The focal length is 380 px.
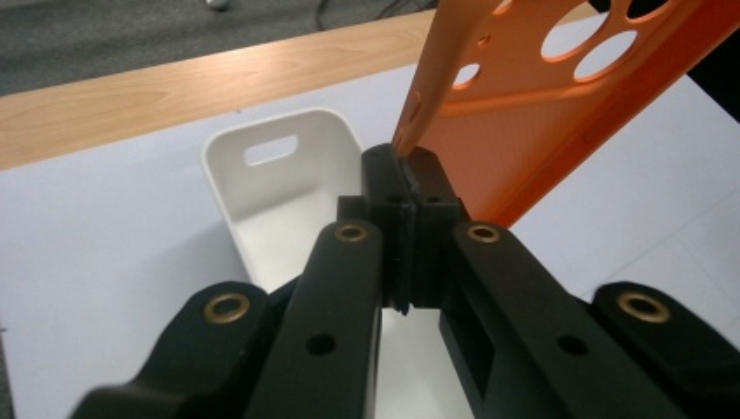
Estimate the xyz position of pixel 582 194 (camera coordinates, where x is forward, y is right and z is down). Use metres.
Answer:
(0.396, 0.222, -0.016)

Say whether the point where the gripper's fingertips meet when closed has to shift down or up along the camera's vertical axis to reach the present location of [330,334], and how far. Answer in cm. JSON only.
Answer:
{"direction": "down", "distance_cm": 2.3}

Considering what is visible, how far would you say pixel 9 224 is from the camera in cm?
27.2

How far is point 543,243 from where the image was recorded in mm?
358

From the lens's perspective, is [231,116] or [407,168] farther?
[231,116]

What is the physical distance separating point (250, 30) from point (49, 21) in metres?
0.593

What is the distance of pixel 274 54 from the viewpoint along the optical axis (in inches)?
16.83

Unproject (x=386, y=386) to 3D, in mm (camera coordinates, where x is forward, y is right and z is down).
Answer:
(272, 12, 127)

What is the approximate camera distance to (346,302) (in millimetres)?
62

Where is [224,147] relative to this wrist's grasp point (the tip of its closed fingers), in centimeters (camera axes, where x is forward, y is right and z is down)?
(13.3, -9.8, -3.5)

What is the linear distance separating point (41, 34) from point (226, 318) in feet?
5.072

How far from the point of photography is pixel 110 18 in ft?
4.009

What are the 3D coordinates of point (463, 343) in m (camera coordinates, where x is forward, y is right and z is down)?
(0.079, 0.020, 0.028)

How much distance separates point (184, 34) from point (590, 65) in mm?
1251

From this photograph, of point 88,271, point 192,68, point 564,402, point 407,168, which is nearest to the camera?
point 564,402

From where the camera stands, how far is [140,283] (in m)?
0.272

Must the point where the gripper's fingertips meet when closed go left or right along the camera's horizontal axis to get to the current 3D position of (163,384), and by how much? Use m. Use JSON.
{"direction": "left", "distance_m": 0.032}

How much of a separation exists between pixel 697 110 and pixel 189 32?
1.375 meters

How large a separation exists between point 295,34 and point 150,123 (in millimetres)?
1159

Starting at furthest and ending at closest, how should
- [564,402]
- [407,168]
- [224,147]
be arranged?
1. [224,147]
2. [407,168]
3. [564,402]

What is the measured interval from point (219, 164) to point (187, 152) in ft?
0.342

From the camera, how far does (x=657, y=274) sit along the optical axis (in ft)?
1.207

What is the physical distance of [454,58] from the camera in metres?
0.086

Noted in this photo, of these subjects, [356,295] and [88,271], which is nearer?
[356,295]

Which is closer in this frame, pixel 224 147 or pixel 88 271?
pixel 224 147

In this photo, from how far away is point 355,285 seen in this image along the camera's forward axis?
0.066 metres

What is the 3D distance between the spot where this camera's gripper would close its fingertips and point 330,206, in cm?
22.4
